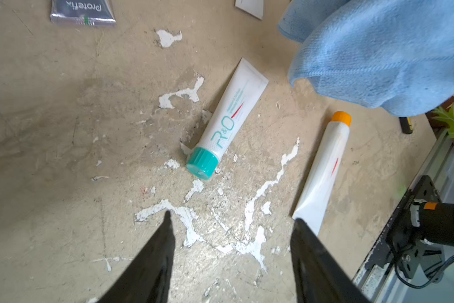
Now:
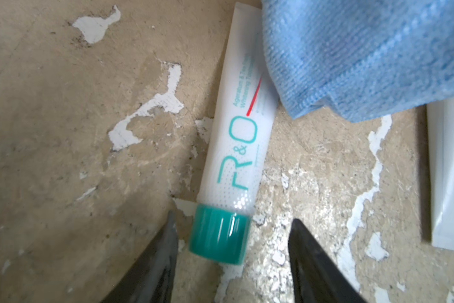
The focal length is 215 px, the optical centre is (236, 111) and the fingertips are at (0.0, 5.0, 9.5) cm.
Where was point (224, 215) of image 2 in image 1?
[209, 154]
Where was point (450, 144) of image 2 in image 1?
[317, 175]
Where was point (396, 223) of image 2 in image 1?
[280, 202]
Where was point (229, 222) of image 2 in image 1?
[210, 158]
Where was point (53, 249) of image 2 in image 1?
[118, 141]
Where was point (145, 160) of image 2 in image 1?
[172, 118]
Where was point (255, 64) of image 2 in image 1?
[242, 95]
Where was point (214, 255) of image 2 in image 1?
[197, 172]
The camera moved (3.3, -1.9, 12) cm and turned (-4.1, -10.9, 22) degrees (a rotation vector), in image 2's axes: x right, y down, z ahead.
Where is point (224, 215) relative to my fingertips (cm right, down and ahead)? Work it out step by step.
In image 1: (209, 154)
Lens distortion: small
With the camera's turn undone = (209, 154) rotated by (4.1, 10.9, -22) degrees = (264, 138)
Shift in y = 138 − 215 = -77 px
Pixels from centre = 138 − 111 = 27 px
Depth = (focal length × move down − pixels from centre × move ahead) / shift = (215 × (-1.9) − 27 × 12) / (-77) = (-408.5 − 324) / (-77) = -732.5 / (-77) = 9.5 cm
Right of the camera ≈ -0.5 cm
Down from the camera ≈ 4.3 cm
From the fingertips = (right, down, depth) − fingertips = (-0.5, 4.3, 9.5) − (0.0, 5.0, 9.5) = (-0.5, -0.7, 0.0) cm
Between the fingers? yes
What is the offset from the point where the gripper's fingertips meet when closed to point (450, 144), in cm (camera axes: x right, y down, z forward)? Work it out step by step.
In image 1: (317, 175)
Lens distortion: small
With the camera's turn undone = (317, 175) rotated by (4.1, 10.9, -22) degrees = (383, 119)
Shift in x = 383 − 450 = -67 px
Pixels from centre = 383 − 236 = 147 px
Depth = (focal length × move right − pixels from centre × move ahead) / shift = (215 × 3.3 − 147 × 12) / (-67) = (709.5 − 1764) / (-67) = -1054.5 / (-67) = 15.7 cm
Right of the camera = (x − centre x) × depth / focal length = (450 − 236) × 15.7 / 215 = 15.6 cm
Down from the camera = (y − centre y) × depth / focal length = (144 − 111) × 15.7 / 215 = 2.4 cm
From the fingertips = (right, down, depth) − fingertips = (15.6, 2.4, 15.7) − (0.0, 5.0, 9.5) = (15.6, -2.6, 6.2) cm
Between the fingers? no
